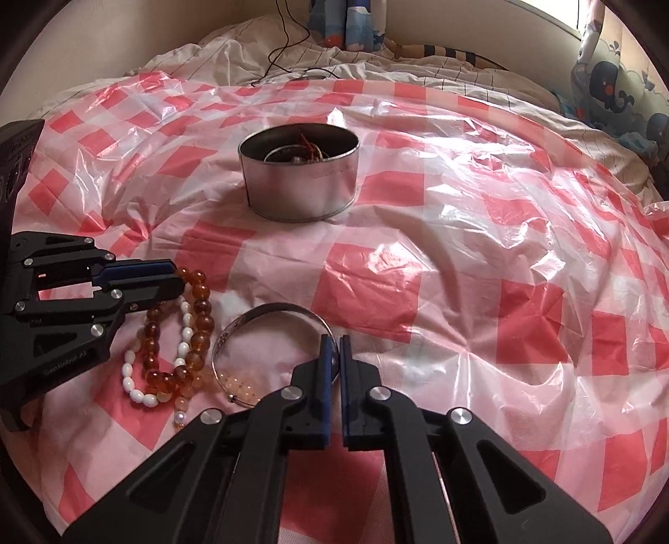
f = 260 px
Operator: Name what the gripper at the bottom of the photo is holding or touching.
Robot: A thin silver-coloured metal ring
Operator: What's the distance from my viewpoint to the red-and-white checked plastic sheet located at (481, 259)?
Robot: around 14.8 cm
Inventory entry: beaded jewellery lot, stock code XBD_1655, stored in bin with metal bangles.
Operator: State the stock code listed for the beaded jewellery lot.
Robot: The stock code for the beaded jewellery lot is XBD_1655.
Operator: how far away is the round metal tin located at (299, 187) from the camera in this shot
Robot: around 17.0 cm
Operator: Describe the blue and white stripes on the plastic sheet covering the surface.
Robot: The plastic sheet isn't striped in blue and white; it has a red-and-white checked pattern.
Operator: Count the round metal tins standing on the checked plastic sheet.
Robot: There is one round metal tin on the sheet.
